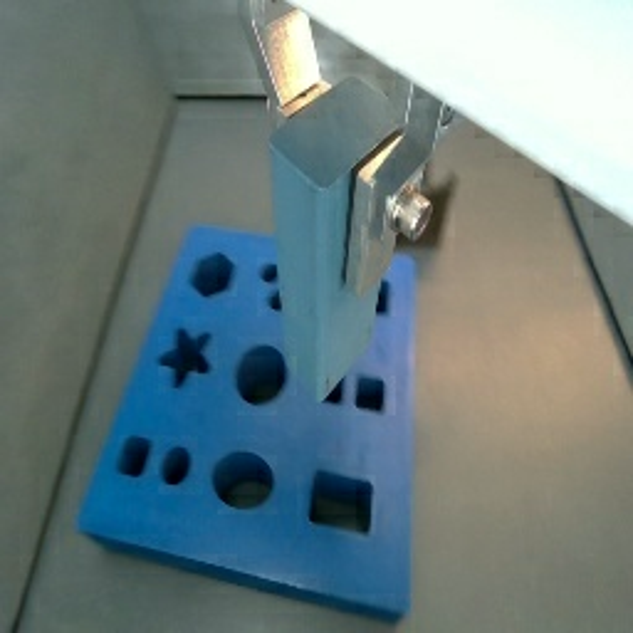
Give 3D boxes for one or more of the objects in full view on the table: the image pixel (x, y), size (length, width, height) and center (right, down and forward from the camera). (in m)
1. blue shape sorting board: [216, 461], [0.224, 0.224, 0.050], [-0.037, 0.052, 0.332] m

